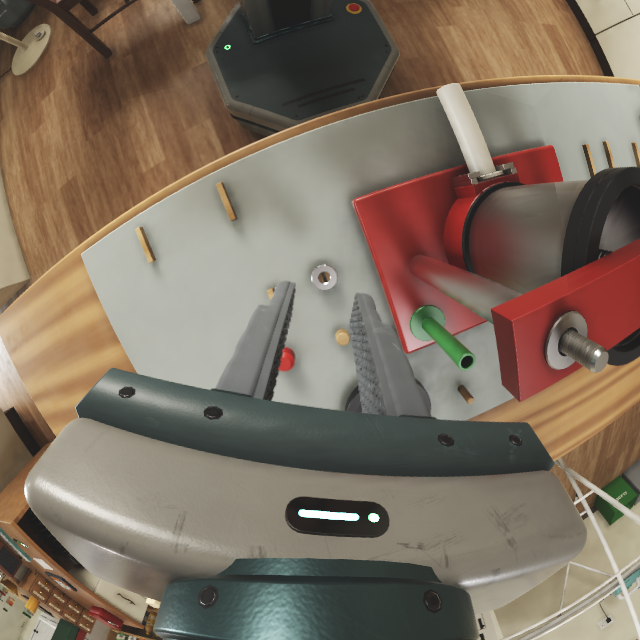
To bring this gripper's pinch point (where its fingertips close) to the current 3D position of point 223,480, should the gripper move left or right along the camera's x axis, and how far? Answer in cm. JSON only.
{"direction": "left", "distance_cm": 2.0}

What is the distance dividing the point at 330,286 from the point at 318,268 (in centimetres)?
2.1

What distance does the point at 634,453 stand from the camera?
1.614m

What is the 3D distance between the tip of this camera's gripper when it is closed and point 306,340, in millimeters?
127

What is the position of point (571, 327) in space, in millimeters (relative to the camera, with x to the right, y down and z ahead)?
(98, 3, 96)

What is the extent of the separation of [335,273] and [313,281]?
0.073 ft

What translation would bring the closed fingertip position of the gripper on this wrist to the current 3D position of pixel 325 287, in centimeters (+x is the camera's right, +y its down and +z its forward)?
(0.3, -2.1, 9.4)

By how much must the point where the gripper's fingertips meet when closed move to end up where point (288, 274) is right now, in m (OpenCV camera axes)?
(-0.033, -0.034, 0.101)

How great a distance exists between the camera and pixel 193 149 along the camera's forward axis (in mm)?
989

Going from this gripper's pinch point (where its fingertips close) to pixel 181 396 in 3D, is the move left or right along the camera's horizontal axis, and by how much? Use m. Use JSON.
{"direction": "left", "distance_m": 0.037}

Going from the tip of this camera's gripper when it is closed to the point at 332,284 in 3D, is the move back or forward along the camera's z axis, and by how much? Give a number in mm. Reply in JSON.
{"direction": "forward", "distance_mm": 94}

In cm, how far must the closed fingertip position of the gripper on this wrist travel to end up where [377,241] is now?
10.9

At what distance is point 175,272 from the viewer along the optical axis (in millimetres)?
305

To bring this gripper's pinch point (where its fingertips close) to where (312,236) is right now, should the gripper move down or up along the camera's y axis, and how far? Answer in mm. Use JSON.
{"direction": "up", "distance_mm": 70}

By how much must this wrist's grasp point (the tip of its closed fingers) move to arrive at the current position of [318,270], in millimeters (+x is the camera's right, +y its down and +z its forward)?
(-3, -36, 89)

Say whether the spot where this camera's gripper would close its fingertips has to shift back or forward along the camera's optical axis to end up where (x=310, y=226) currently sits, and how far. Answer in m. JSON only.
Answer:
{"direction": "forward", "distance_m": 0.087}

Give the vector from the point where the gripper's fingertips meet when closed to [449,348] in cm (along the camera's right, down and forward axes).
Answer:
(10.0, 3.3, 2.7)

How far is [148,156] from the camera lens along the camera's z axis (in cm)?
98.5

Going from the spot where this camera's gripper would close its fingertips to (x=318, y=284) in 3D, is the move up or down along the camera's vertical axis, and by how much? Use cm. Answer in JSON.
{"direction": "up", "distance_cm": 2.4}

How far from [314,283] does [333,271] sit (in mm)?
21
